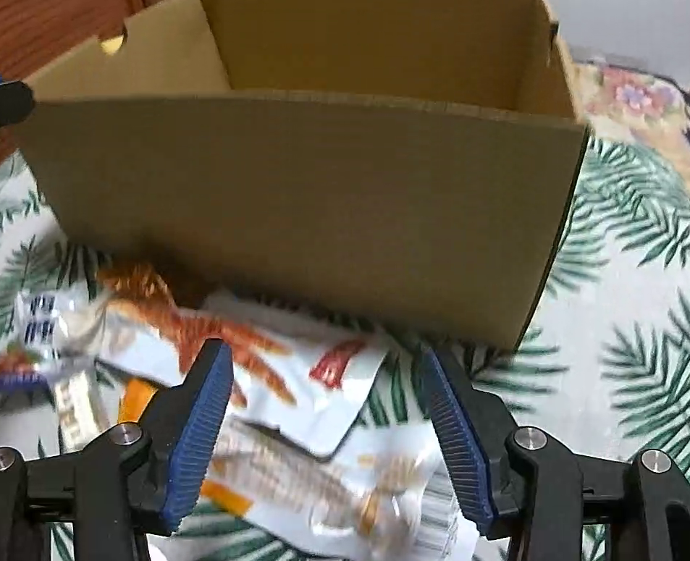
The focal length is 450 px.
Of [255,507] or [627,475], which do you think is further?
[255,507]

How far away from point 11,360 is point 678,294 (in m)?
0.39

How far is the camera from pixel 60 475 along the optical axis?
0.221 feet

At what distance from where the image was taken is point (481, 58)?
0.31m

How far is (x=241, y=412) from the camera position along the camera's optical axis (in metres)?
0.17

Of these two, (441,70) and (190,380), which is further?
(441,70)

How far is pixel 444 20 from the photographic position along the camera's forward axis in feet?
0.97

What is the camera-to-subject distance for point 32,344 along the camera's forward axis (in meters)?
0.20

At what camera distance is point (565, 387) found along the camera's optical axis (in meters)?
0.19

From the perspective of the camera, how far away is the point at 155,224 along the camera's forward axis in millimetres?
221

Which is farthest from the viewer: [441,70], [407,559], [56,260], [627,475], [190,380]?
[441,70]

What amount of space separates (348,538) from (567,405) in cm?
11.2

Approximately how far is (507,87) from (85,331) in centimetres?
34.2

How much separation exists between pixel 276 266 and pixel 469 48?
236mm

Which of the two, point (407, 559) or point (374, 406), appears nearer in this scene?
point (407, 559)

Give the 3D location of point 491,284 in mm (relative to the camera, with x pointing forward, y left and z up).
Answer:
(174, -59, -2)

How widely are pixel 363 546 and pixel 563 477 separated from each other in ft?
0.34

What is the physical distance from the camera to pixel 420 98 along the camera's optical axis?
0.35m

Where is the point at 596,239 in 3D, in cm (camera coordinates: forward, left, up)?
(25.1, -15.9, 2.2)

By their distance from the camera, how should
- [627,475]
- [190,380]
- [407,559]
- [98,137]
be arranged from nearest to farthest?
[627,475], [190,380], [407,559], [98,137]

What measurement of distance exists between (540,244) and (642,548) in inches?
4.57

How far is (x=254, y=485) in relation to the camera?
0.16 m

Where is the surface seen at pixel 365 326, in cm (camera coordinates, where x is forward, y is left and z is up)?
(22.4, -1.1, -2.3)
